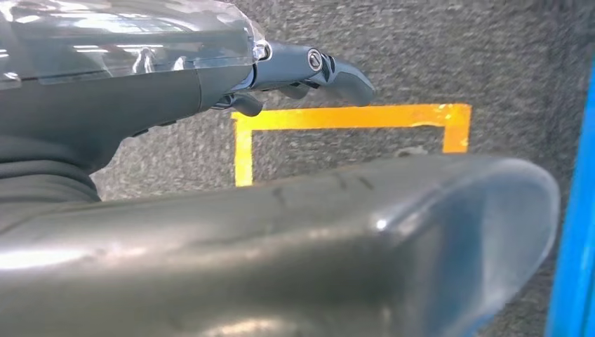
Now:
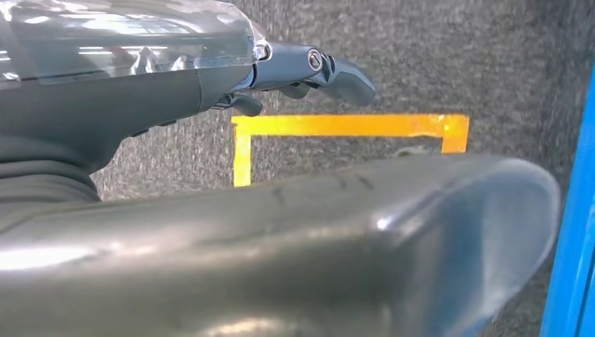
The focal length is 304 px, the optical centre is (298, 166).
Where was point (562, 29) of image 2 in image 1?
[563, 12]
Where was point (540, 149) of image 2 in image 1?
[543, 135]
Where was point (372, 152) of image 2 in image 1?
[373, 144]
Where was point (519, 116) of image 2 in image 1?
[522, 102]
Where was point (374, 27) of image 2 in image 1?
[372, 17]
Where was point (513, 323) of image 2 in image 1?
[520, 311]
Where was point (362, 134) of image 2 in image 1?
[363, 126]
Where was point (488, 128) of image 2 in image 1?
[490, 116]
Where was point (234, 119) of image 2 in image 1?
[234, 115]
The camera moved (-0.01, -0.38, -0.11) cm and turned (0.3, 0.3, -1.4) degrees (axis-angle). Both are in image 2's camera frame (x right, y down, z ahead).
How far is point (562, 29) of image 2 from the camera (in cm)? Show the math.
Same point in image 1: (563, 12)
Lens distortion: small
Corrected for the turn = (563, 12) rotated by (-0.3, -0.3, 1.4) degrees = (563, 21)
Parallax in y = 21 − 29 = -8 px, too small to triangulate
Depth by eye ≈ 18.6 cm
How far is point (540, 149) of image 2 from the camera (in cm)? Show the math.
Same point in image 1: (543, 135)
Lens distortion: small
Corrected for the turn = (543, 135) rotated by (-0.3, -0.3, 1.4) degrees = (541, 143)
Parallax in y = 143 − 149 = -6 px, too small to triangulate
Depth by eye ≈ 20.1 cm
